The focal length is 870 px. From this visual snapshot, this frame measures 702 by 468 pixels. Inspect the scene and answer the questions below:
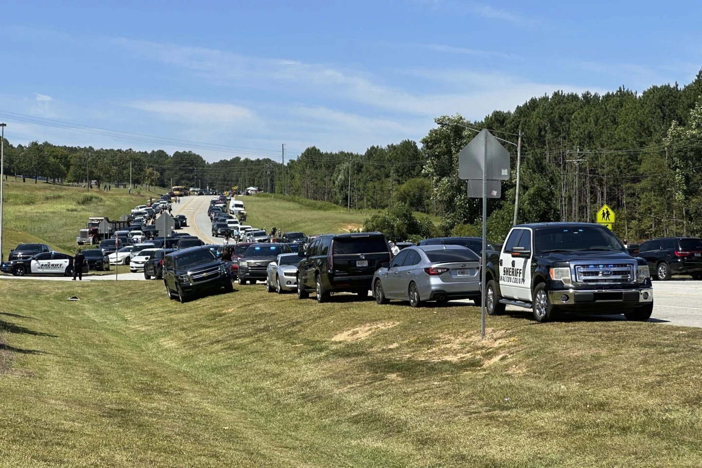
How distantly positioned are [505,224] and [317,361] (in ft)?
149

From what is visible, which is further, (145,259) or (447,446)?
(145,259)

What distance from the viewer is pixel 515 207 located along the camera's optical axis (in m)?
53.0

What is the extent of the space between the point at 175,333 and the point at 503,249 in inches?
439

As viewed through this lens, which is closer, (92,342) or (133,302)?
(92,342)

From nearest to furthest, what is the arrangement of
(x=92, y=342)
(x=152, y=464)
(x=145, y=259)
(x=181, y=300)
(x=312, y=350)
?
(x=152, y=464) → (x=312, y=350) → (x=92, y=342) → (x=181, y=300) → (x=145, y=259)

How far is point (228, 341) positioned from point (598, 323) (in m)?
9.81

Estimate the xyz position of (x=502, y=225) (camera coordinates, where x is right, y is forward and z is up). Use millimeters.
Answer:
(10515, 60562, 557)

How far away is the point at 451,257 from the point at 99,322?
13.9m

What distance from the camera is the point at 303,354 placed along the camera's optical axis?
17.6 meters

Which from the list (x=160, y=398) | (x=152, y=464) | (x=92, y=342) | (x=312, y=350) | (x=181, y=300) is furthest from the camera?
(x=181, y=300)

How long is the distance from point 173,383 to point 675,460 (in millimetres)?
10125

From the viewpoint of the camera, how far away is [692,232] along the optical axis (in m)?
71.6

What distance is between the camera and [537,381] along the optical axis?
38.1 ft

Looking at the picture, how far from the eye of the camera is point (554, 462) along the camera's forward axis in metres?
8.66

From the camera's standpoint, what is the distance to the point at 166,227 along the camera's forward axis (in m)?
43.8

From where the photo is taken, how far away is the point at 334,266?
24.8m

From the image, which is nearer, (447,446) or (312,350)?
(447,446)

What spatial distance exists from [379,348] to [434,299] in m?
4.08

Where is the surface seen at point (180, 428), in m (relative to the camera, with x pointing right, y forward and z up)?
(-2.16, 11.10, -2.47)

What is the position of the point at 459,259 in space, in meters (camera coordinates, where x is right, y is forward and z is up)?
(2.54, 20.50, -0.59)

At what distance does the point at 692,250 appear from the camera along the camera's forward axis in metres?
33.8

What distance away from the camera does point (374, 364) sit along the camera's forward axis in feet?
50.1
